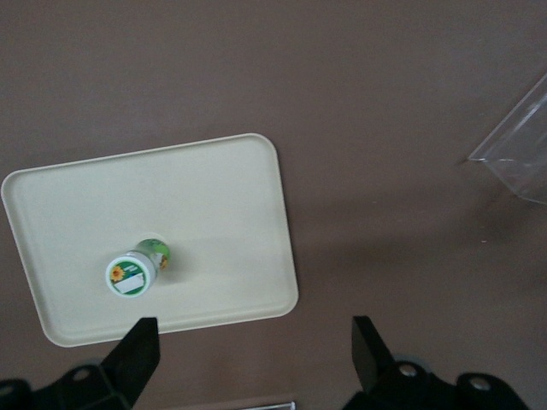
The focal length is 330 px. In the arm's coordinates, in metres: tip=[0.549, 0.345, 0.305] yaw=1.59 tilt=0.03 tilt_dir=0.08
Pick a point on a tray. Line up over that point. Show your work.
Tray: at (206, 196)
Spot straight below the gripper: (271, 207)
Error right in the picture ≈ -0.090 m
Error up in the picture ≈ 0.017 m
Picture right, in the arm's axes = (cos(yaw), sin(yaw)) = (cos(1.59), sin(1.59)) = (-0.019, 1.000)
Picture up, in the arm's axes = (-sin(yaw), cos(yaw)) = (-1.000, -0.019)
Move = error right * picture right + error up * picture up = -0.090 * (-0.019, 1.000) + 0.017 * (-1.000, -0.019) = (-0.015, -0.090) m
Target = tip + move = (0.549, 0.345) + (-0.015, -0.090) = (0.534, 0.255) m
Distance to move = sqrt((-0.015)^2 + (-0.090)^2) = 0.091 m
Already lined up (within 0.02 m)? 0.091 >= 0.02, so no
